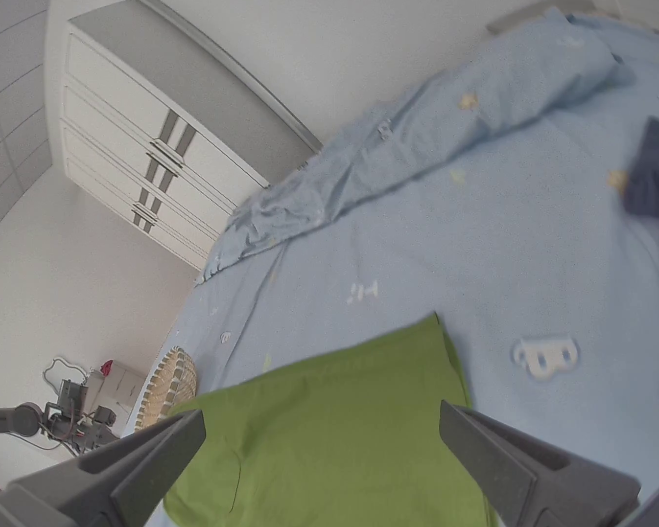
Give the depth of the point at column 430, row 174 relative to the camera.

0.410 m

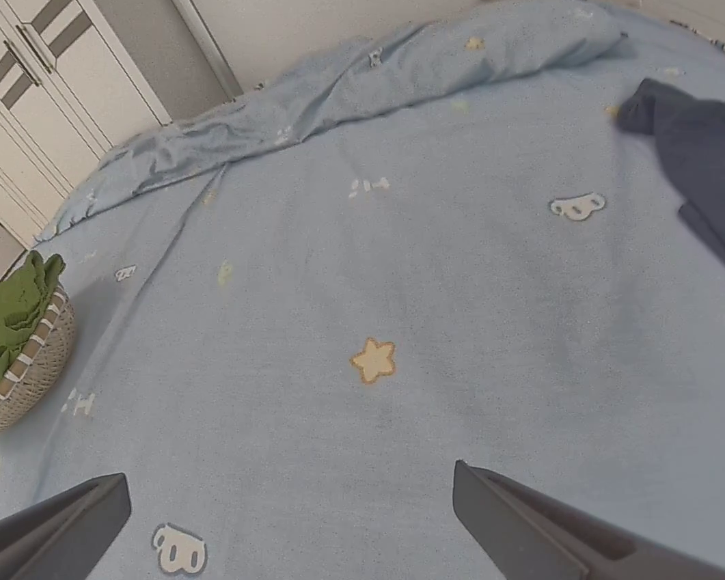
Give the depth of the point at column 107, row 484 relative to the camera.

0.064 m

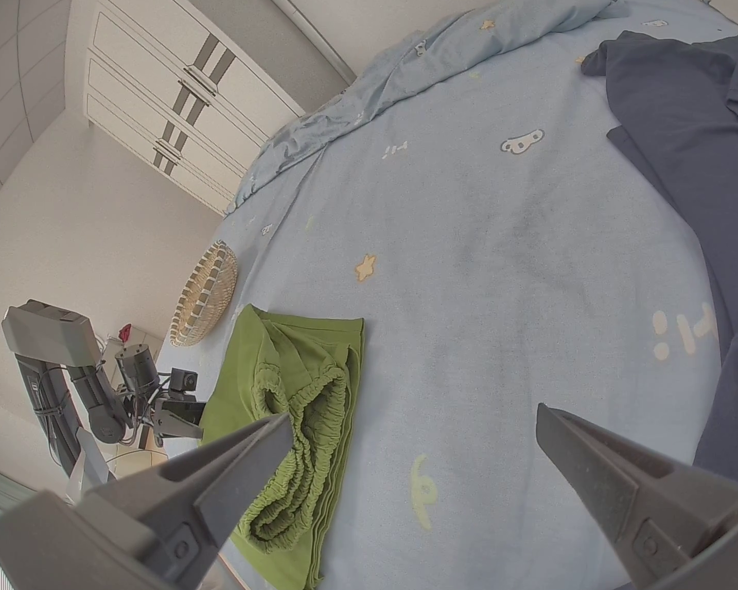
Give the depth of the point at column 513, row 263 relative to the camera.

0.197 m

